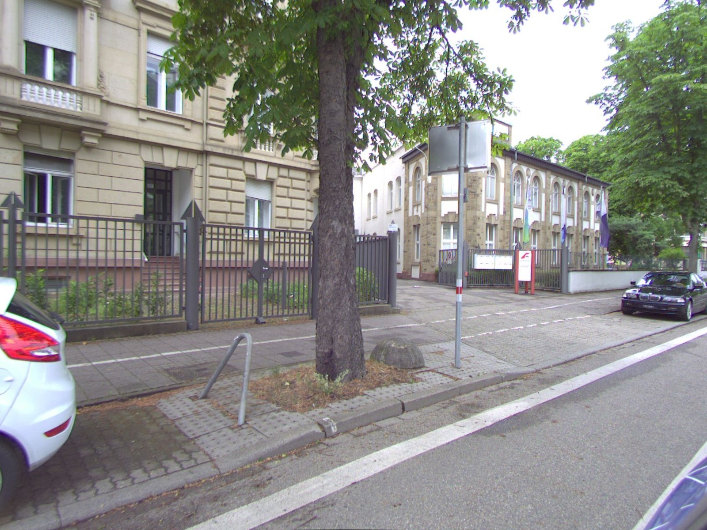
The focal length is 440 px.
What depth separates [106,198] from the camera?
12.4 m

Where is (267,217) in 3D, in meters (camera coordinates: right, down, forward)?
(-3.26, -1.71, 16.44)

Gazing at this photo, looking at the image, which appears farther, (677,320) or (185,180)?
(185,180)

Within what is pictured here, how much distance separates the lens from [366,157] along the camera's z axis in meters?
5.57

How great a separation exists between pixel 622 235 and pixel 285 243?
52.4 meters

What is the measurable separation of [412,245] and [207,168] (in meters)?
16.4

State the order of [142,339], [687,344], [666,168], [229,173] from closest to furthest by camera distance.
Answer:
1. [142,339]
2. [687,344]
3. [229,173]
4. [666,168]

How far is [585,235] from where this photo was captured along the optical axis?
35.4 metres

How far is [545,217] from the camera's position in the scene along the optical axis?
1194 inches

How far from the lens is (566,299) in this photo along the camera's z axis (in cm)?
1643

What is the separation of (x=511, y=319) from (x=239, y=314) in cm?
669

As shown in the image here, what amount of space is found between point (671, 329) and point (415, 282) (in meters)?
13.1

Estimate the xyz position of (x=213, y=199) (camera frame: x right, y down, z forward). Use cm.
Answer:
(-463, -209, 1438)

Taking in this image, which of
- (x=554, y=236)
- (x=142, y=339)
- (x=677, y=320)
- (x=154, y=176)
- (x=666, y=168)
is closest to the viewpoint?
(x=142, y=339)

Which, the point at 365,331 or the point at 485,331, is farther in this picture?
the point at 485,331

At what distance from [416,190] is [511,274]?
8.94 m

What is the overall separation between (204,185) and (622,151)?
647 inches

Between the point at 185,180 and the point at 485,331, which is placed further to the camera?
the point at 185,180

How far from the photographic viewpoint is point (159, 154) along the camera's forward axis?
13359mm

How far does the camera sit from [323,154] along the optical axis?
188 inches

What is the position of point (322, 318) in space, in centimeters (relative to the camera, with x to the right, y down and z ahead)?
(-36, 60, 509)

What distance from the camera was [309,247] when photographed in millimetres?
16923

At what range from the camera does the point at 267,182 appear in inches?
628
